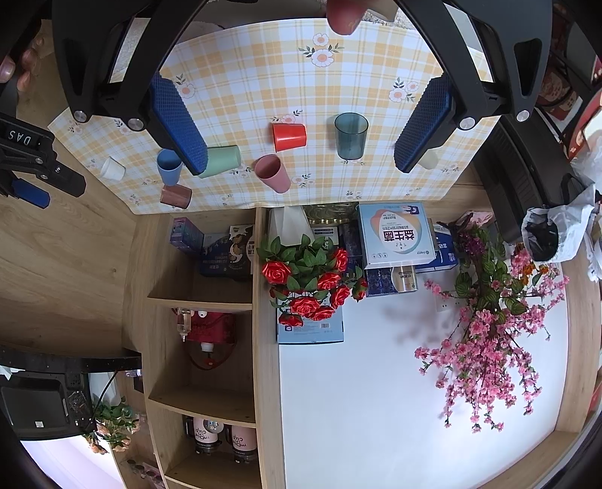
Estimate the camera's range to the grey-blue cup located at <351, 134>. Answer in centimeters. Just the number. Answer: 42
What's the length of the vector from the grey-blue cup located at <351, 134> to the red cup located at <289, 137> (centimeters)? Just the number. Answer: 13
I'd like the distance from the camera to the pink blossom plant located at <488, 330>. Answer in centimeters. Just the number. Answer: 63
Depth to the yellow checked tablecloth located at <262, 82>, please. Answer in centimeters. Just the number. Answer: 36
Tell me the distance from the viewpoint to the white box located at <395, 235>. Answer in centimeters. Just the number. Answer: 80
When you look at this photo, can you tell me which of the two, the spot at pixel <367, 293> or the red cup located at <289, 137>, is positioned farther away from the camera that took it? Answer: spot at pixel <367, 293>
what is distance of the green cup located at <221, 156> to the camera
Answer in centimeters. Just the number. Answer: 49
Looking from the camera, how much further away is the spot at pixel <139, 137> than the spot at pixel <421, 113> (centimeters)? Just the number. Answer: 35
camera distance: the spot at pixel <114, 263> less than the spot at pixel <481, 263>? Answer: yes
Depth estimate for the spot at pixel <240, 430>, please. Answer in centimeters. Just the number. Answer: 64
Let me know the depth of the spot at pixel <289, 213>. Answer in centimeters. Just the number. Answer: 78
